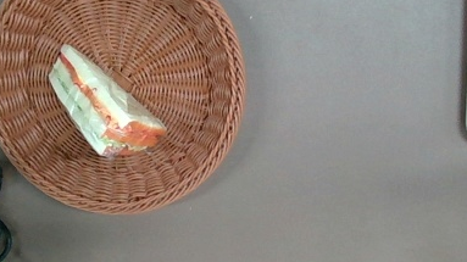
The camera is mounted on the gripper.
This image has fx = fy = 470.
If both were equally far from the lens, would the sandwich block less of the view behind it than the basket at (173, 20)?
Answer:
yes
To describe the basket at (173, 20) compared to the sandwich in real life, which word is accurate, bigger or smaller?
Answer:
bigger
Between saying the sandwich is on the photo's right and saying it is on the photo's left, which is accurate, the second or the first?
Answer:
the second
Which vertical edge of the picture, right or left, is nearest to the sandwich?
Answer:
left
